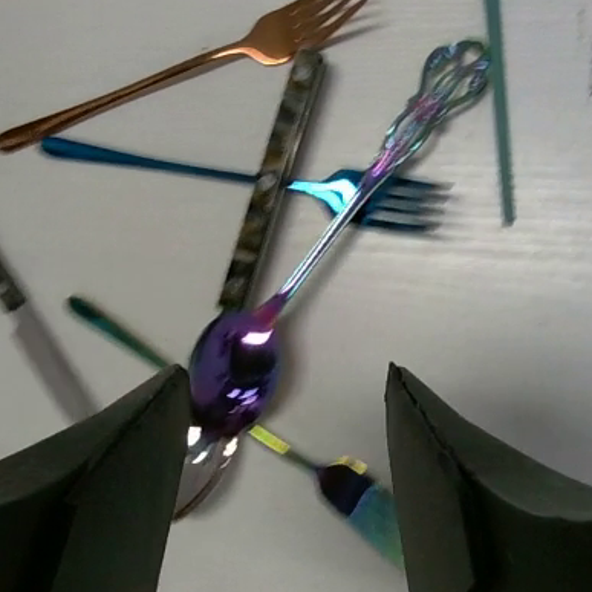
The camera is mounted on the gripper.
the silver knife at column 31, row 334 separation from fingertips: 8.4 inches
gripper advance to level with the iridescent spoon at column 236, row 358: 2.4 inches
